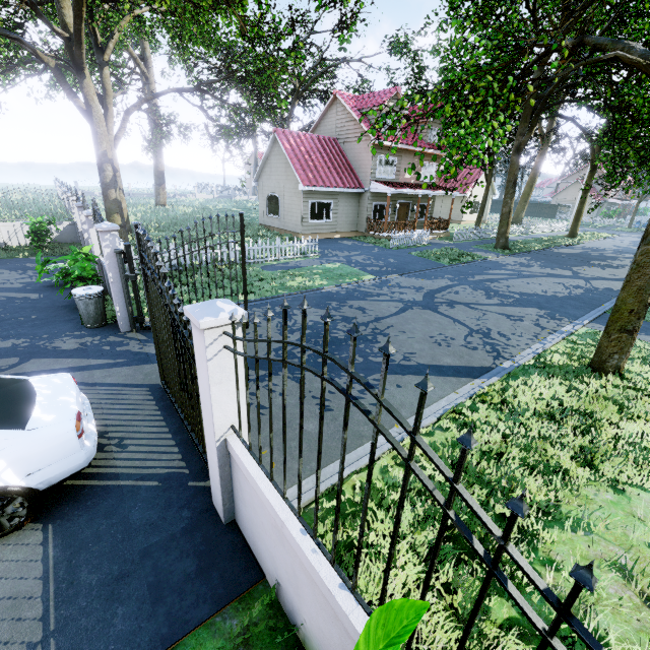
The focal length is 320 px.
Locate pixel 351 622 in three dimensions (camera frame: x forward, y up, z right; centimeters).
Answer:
(194, -178, 16)

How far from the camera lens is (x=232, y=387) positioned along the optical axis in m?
3.14

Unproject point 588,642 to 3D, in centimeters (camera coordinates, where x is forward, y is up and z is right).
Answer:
(93, -91, 76)

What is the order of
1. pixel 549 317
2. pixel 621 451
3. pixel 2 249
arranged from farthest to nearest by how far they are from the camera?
1. pixel 2 249
2. pixel 549 317
3. pixel 621 451

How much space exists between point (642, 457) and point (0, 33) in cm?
1924

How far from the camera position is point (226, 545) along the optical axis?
3.51 meters

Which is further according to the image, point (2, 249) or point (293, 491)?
point (2, 249)

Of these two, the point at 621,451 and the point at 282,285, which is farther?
the point at 282,285

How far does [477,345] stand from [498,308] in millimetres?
3703

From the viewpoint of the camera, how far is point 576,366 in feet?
25.0

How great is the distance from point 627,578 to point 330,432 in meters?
3.59

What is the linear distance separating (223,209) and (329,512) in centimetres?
4092

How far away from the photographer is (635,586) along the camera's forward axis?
3.09 meters

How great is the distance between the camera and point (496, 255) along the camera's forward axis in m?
21.1

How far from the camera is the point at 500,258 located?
20.3 metres

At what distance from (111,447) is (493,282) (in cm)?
1490

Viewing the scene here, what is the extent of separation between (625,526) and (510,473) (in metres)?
1.17

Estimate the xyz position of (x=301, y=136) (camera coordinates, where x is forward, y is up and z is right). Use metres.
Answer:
(22.02, 12.76, -1.62)

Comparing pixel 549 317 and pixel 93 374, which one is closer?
pixel 93 374

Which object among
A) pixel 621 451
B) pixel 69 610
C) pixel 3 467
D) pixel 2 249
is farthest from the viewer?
pixel 2 249

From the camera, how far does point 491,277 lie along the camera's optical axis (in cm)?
1540

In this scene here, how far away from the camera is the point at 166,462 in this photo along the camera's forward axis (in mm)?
4484

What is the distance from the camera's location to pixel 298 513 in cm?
240
